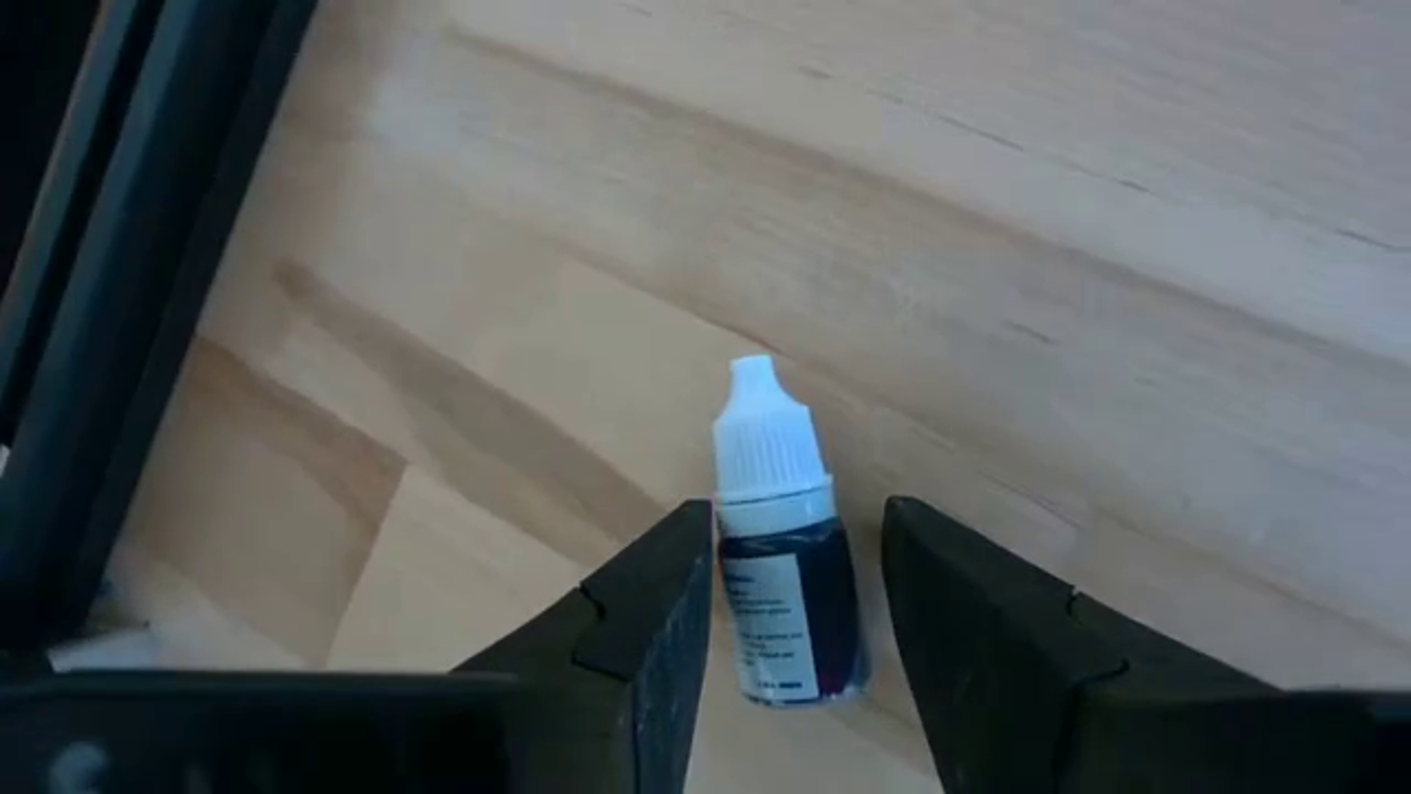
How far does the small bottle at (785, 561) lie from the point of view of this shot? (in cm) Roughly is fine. 10 cm
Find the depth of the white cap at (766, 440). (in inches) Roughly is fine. 4 in
